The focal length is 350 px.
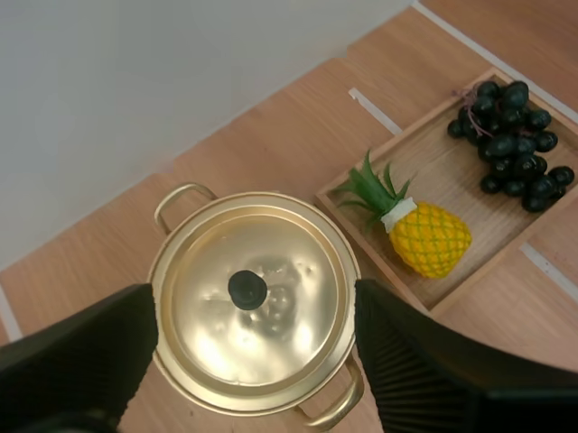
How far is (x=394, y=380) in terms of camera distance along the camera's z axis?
3.26 inches

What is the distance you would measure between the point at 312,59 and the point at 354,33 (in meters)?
0.070

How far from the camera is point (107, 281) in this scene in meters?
0.361

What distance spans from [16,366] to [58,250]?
0.377 metres

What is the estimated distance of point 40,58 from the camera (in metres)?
0.240

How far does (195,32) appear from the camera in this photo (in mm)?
302

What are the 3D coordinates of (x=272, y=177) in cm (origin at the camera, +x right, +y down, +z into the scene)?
(-2.6, -4.3, 39.3)

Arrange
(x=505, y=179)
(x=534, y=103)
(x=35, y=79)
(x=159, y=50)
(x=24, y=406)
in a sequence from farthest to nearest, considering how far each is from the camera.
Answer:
1. (x=534, y=103)
2. (x=505, y=179)
3. (x=159, y=50)
4. (x=35, y=79)
5. (x=24, y=406)

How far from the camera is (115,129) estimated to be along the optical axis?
0.326 metres

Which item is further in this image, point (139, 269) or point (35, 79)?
point (139, 269)

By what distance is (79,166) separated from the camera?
33.1 centimetres

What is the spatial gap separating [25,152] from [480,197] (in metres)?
0.419

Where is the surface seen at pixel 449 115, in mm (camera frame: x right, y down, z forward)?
(175, -115, 397)

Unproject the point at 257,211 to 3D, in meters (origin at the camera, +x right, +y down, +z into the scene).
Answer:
(-0.032, -0.003, 0.301)

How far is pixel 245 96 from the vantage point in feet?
1.338

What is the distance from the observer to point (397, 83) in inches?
16.93

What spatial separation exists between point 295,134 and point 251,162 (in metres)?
0.062

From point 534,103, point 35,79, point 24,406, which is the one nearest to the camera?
point 24,406

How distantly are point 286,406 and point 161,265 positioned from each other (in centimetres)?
14.5

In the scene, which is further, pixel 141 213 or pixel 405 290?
pixel 141 213

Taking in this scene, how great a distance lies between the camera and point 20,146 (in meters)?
0.279

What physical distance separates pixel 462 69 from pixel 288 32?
22.3 centimetres
